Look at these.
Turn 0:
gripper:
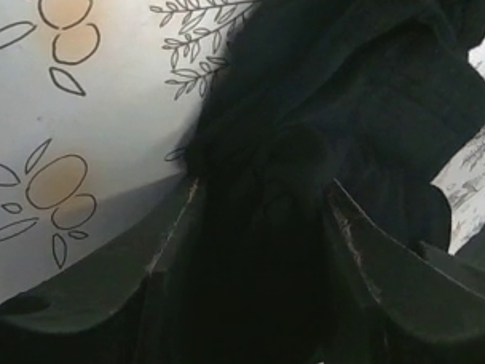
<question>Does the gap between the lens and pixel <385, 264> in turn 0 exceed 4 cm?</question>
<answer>yes</answer>
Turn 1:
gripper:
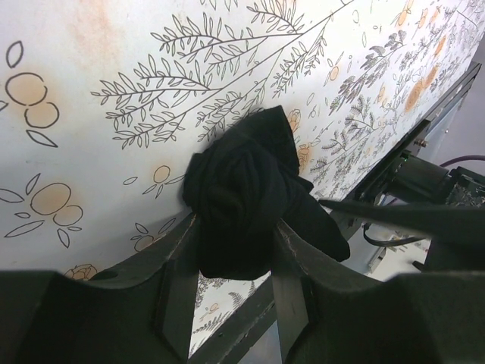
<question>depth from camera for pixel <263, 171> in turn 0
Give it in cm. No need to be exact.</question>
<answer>13</answer>
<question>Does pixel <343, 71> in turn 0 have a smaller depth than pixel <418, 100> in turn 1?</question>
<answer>yes</answer>
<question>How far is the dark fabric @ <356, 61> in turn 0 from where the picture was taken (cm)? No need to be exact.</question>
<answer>14</answer>
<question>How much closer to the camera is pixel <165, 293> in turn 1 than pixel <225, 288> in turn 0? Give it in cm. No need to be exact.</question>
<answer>6</answer>
